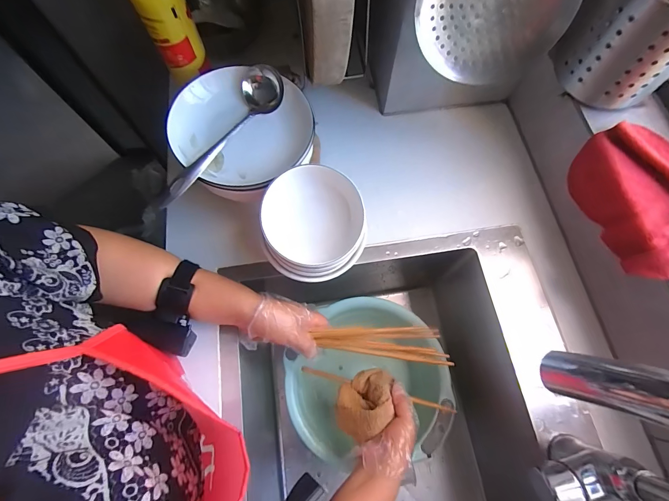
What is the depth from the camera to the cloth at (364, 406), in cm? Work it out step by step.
Edge pixels: (363, 370), (363, 443)
Actual size across the line of sight ~ 10.5 cm
Size in the image = 443 - 370 = 73 px
Focal length ~ 320 px
Depth = focal length * actual size / size in the image = 320 * 10.5 / 73 = 46.0 cm
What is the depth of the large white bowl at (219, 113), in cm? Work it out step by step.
Edge pixels: (166, 133), (315, 133)
Actual size across the line of sight ~ 19.3 cm
Size in the image = 315 - 166 = 149 px
Depth = focal length * actual size / size in the image = 320 * 19.3 / 149 = 41.4 cm
